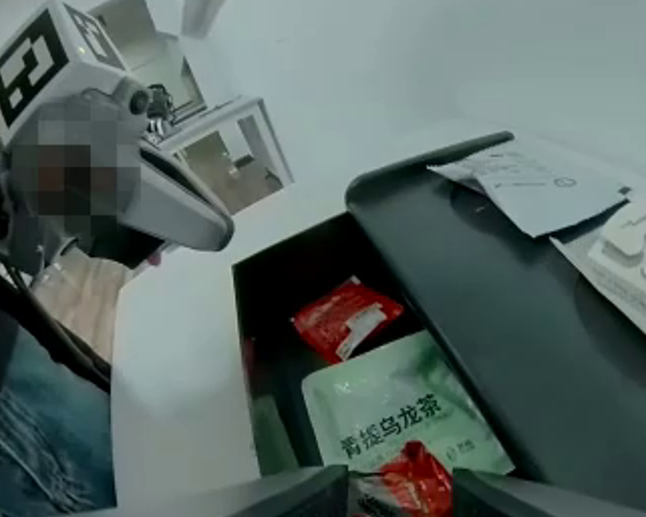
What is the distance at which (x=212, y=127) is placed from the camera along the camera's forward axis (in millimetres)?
1872

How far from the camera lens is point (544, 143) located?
33.7 centimetres

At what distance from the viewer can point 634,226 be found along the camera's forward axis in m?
0.084

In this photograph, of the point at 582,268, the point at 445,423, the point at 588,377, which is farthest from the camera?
the point at 445,423

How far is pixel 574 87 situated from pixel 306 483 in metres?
0.470

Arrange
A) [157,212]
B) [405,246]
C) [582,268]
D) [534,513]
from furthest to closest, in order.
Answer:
[157,212] → [405,246] → [582,268] → [534,513]

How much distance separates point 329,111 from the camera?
3.425 ft

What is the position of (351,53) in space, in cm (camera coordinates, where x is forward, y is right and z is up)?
(73.8, 4.6, 52.6)

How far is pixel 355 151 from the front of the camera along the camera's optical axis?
101.0cm

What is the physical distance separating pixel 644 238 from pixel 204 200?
0.767 feet

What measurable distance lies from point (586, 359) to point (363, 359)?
0.381ft

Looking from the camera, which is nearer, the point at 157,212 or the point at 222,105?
the point at 157,212

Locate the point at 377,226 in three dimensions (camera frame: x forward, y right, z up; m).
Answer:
(0.174, 0.030, 0.019)

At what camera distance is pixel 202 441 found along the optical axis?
0.636 feet

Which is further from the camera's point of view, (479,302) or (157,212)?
(157,212)

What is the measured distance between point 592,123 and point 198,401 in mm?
513

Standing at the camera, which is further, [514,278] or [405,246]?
[405,246]

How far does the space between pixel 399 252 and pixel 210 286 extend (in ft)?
0.799

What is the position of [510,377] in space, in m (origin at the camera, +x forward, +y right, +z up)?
(0.082, 0.061, -0.038)

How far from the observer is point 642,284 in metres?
0.072

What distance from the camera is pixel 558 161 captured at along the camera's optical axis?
0.527 feet

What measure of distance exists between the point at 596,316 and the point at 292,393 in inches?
6.86

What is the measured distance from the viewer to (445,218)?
158 mm
